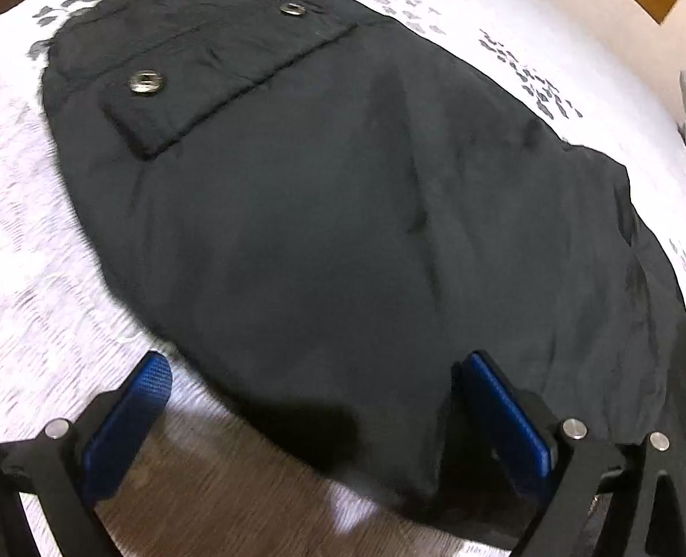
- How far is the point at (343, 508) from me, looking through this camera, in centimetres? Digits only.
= 11.3
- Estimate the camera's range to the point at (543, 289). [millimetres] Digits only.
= 141
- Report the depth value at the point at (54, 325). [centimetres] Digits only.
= 10.2
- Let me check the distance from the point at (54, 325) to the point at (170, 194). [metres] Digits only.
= 0.071
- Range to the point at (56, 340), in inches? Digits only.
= 4.0
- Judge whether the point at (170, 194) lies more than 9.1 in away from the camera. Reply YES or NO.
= NO.
